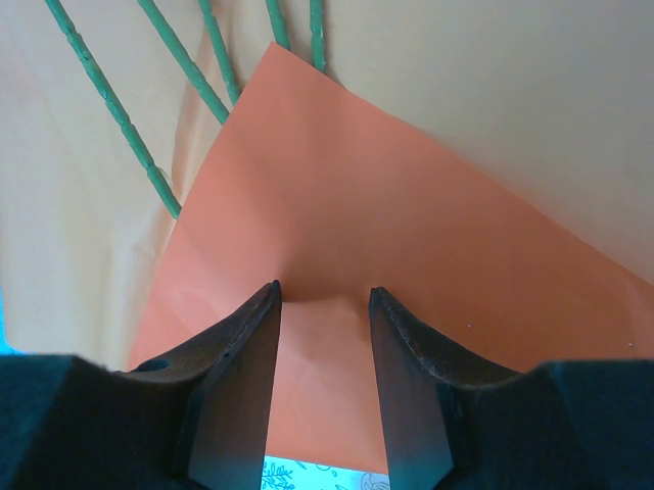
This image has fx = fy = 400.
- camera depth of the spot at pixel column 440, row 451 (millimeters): 61
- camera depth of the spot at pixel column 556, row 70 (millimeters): 113
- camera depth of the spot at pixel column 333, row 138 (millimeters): 146
